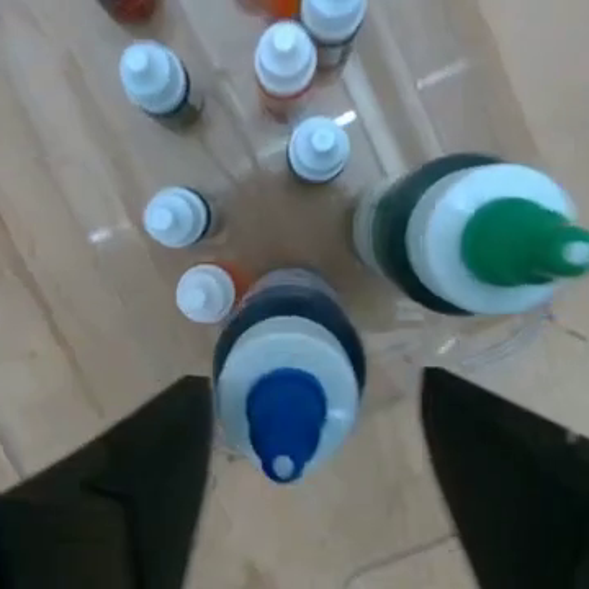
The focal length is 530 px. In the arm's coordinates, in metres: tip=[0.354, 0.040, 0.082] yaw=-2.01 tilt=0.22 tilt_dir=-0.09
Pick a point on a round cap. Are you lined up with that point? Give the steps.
Round cap: at (285, 56)
Where the gripper would land: (319, 385)
Gap right in the image ~ -0.010 m
Gap up in the image ~ 0.080 m
Image right, in the arm's axes = (cos(yaw), sin(yaw)) = (cos(-2.01), sin(-2.01)) = (-0.425, -0.905)
Image up, in the arm's axes = (-sin(yaw), cos(yaw)) = (0.905, -0.425)
Move = gap right * image right + gap up * image up = -0.010 * (-0.425, -0.905) + 0.080 * (0.905, -0.425) = (0.077, -0.025) m
New position = tip + move = (0.354, 0.040) + (0.077, -0.025) = (0.431, 0.015) m
Distance to move = sqrt(0.077**2 + (-0.025)**2) = 0.081 m
Lined up (within 0.02 m)? 0.081 >= 0.02, so no
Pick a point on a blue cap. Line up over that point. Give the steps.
Blue cap: at (285, 400)
Where the gripper would land: (319, 385)
Gap right in the image ~ -0.007 m
Gap up in the image ~ 0.005 m (as if seen from straight overhead; perspective puts the point's pixel below the landing spot)
Image right, in the arm's axes = (cos(yaw), sin(yaw)) = (cos(-2.01), sin(-2.01)) = (-0.425, -0.905)
Image up, in the arm's axes = (-sin(yaw), cos(yaw)) = (0.905, -0.425)
Move = gap right * image right + gap up * image up = -0.007 * (-0.425, -0.905) + 0.005 * (0.905, -0.425) = (0.007, 0.004) m
New position = tip + move = (0.354, 0.040) + (0.007, 0.004) = (0.361, 0.044) m
Distance to move = sqrt(0.007**2 + 0.004**2) = 0.008 m
Lined up already (within 0.02 m)? 0.008 < 0.02, so yes
